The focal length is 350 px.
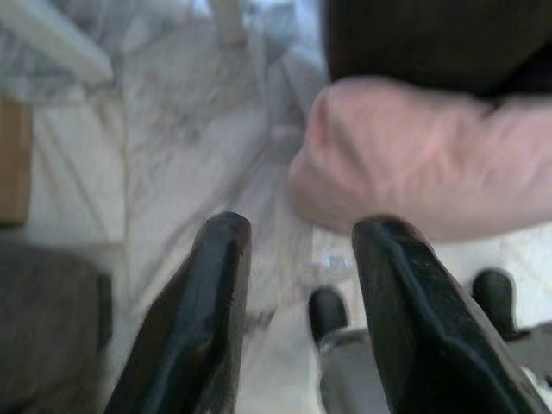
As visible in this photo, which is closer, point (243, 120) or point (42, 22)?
point (42, 22)

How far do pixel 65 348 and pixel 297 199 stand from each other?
395mm

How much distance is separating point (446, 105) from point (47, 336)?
0.562 m

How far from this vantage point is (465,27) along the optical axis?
26.2 cm

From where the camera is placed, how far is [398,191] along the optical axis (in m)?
0.364

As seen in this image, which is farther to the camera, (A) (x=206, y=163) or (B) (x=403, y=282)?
(A) (x=206, y=163)

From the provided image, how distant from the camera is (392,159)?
34.1 cm

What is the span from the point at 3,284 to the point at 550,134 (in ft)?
1.998

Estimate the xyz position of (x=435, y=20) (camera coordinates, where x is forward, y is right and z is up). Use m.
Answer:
(0.254, 0.117, 0.136)

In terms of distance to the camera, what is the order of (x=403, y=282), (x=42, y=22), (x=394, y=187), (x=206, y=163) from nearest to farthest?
(x=403, y=282), (x=394, y=187), (x=42, y=22), (x=206, y=163)

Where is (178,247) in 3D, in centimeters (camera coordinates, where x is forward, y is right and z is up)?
(66.7, -18.9, -8.4)

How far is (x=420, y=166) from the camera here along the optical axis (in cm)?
34.7

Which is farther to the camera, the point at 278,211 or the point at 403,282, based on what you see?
the point at 278,211

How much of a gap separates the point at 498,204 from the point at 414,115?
14.6cm

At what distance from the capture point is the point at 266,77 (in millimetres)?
688

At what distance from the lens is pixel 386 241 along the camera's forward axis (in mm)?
80

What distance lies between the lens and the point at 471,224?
406mm

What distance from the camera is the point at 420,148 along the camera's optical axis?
0.339 m

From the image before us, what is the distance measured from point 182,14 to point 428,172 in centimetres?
61.6

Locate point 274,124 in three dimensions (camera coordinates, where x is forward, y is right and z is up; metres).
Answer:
(0.677, -0.005, 0.156)

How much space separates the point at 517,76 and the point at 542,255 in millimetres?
433

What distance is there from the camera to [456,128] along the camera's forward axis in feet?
1.128

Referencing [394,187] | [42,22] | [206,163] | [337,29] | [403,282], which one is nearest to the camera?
[403,282]
